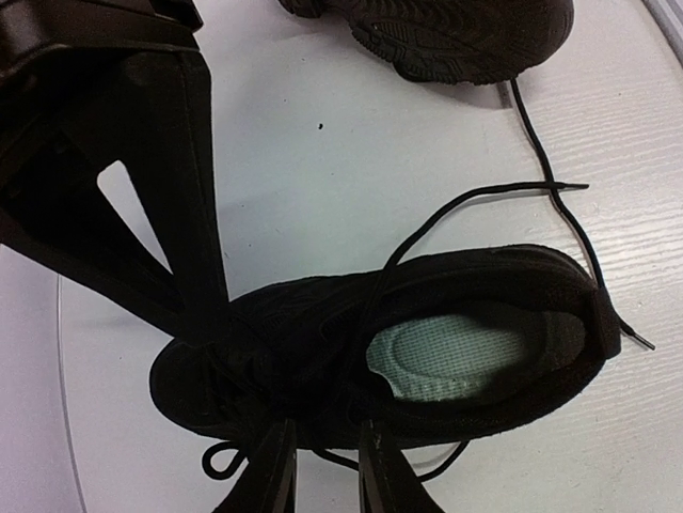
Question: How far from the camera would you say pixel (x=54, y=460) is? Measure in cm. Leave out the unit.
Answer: 36.4

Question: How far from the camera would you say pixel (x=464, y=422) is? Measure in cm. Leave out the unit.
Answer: 11.4

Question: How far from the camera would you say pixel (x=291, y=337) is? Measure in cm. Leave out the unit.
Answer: 14.1

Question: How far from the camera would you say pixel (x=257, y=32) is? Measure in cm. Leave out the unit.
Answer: 31.3

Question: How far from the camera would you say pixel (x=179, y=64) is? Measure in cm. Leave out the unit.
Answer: 6.7

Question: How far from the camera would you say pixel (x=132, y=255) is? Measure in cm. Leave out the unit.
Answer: 9.4

